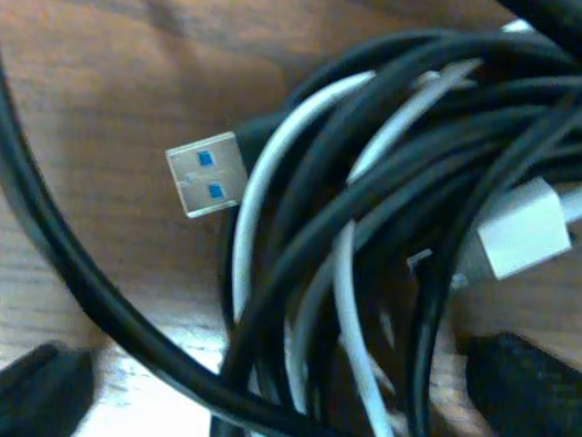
[request] For my lab report, what is the width of the silver USB plug at <203, 161> in centimetres?
[reply] The silver USB plug at <203, 161>: about 1.3 cm.
